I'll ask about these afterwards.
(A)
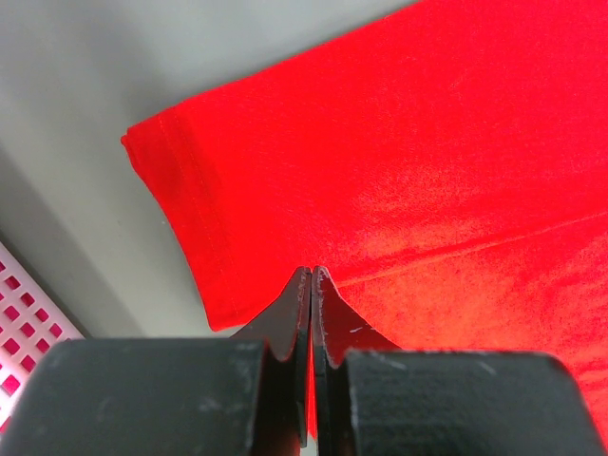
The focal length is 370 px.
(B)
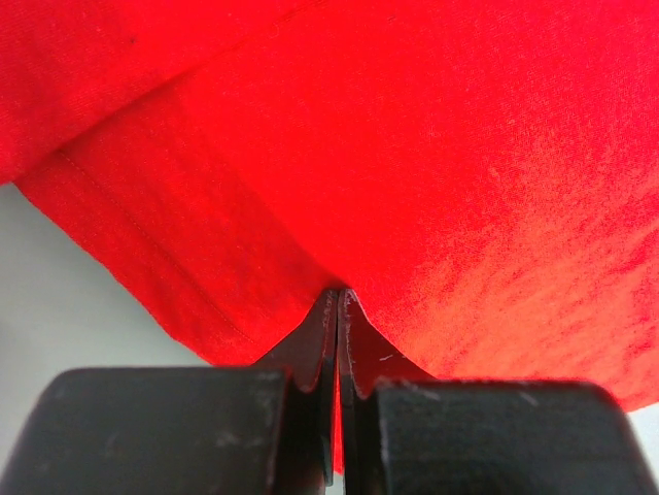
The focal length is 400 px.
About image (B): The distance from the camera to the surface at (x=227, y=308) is 14.2 cm.
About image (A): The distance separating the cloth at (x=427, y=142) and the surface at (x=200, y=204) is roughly 11.0 cm.
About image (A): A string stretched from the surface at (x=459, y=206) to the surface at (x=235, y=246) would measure 11.2 cm.
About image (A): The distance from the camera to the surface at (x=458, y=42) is 15.3 cm.
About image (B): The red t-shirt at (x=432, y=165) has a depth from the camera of 11.8 cm.
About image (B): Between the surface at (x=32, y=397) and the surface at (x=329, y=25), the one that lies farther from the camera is the surface at (x=32, y=397).
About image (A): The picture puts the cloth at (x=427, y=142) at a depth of 16.8 cm.
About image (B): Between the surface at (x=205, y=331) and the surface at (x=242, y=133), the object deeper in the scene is the surface at (x=205, y=331).
